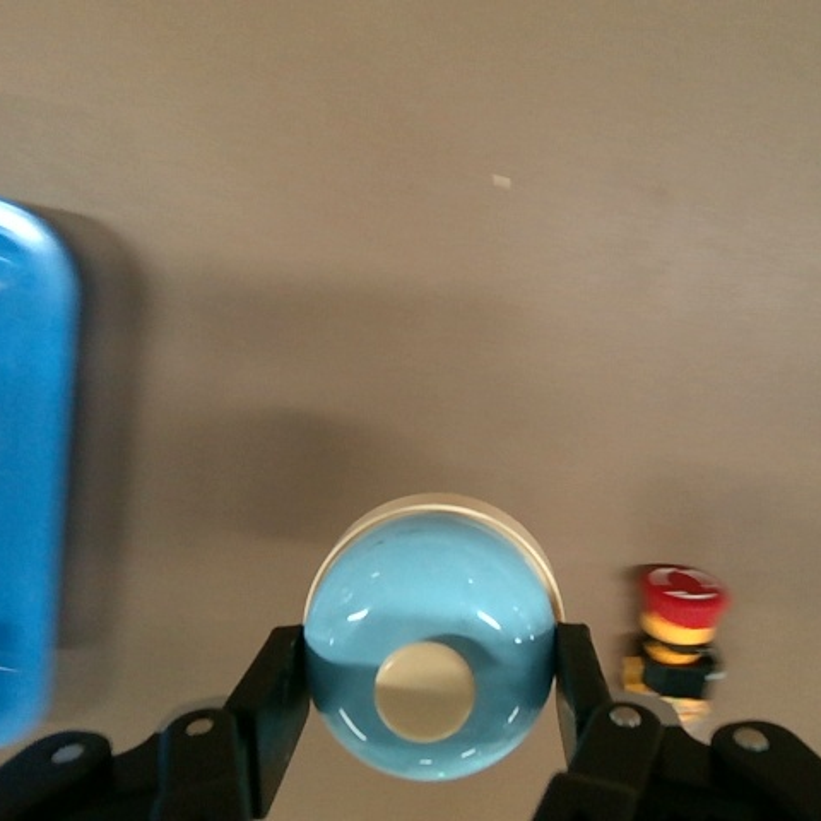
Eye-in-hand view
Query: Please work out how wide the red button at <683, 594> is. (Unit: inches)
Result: I'd estimate 1.5 in.
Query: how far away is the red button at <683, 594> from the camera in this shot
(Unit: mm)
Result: 302 mm, roughly.
